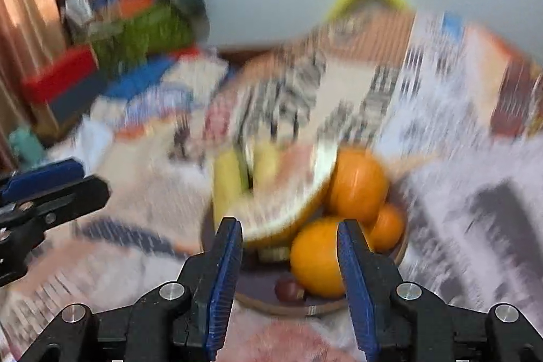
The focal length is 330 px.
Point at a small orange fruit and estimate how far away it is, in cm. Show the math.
Position in the image: (360, 183)
Edge pixels: (332, 178), (387, 193)
Size in the image = sqrt((387 - 332)^2 + (193 - 178)^2) = 57 px
Physical size ≈ 5.0 cm
Distance from the camera = focal length * physical size / size in the image = 330 * 5.0 / 57 = 28.9 cm
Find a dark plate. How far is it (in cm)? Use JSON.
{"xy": [256, 288], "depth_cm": 25.7}
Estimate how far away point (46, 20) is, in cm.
136.4
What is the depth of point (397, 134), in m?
0.420
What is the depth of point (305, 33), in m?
1.603
